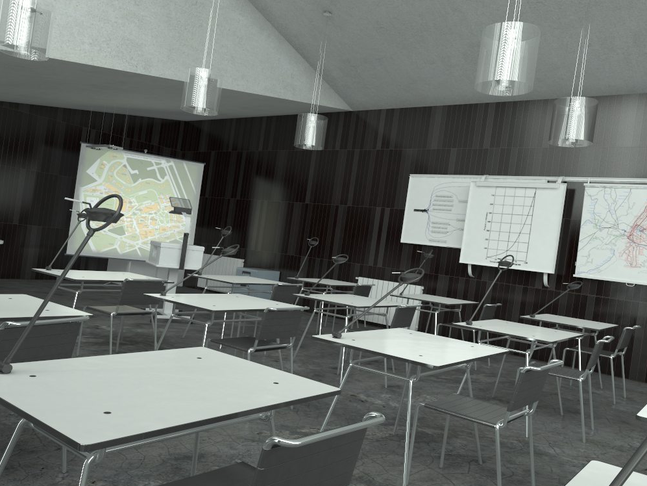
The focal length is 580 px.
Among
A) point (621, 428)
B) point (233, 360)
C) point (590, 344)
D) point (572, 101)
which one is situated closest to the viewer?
point (233, 360)

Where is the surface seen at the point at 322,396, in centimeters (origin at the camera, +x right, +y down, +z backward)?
(0, 48, -179)

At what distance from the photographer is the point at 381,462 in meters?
3.08

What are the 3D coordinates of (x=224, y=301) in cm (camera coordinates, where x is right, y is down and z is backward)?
(-67, 40, -392)

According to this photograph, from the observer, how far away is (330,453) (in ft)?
4.69

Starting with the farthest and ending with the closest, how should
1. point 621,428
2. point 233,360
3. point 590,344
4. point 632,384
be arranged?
1. point 590,344
2. point 632,384
3. point 621,428
4. point 233,360

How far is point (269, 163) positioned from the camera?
10033 mm

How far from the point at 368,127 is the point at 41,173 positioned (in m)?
5.33

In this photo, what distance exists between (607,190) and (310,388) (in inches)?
232

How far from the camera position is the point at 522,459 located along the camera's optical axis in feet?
11.1

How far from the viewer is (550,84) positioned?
6.99m

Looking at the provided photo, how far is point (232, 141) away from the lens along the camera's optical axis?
34.9 ft

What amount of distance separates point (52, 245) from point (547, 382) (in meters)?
7.86

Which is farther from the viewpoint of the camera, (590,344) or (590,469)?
(590,344)

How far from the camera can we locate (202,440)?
3095 mm

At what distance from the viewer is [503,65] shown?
3.58 m

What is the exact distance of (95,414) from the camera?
1359 mm

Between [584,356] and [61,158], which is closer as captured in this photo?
[584,356]

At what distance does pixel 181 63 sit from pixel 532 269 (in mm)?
4755

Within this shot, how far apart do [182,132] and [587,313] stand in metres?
8.13

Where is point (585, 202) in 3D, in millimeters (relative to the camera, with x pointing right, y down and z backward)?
(3056, -474, -6743)

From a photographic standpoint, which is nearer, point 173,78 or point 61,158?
point 173,78

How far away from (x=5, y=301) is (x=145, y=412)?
6.04 feet
